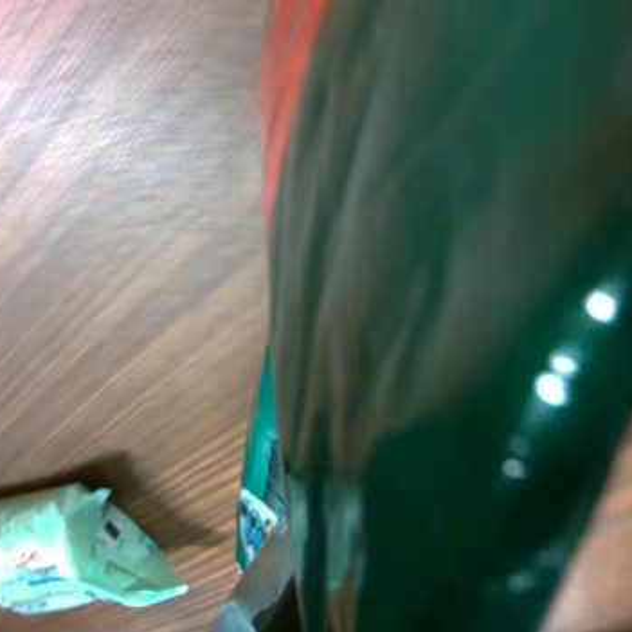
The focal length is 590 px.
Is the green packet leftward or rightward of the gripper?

left

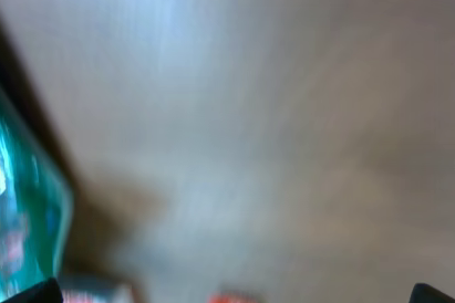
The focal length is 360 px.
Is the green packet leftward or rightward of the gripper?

left

